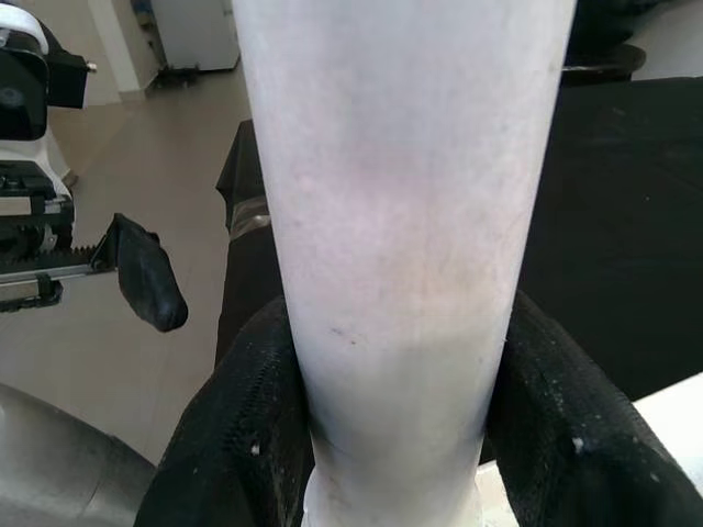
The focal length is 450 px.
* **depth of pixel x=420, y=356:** 5.9 centimetres
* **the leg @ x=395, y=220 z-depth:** 5.2 centimetres
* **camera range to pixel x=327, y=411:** 7.1 centimetres
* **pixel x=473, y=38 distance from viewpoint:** 4.7 centimetres
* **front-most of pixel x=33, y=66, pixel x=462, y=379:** Pixel x=462, y=379
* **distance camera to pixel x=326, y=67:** 4.9 centimetres
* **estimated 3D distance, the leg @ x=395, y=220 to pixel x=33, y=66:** 20.8 centimetres
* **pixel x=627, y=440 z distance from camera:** 5.6 centimetres
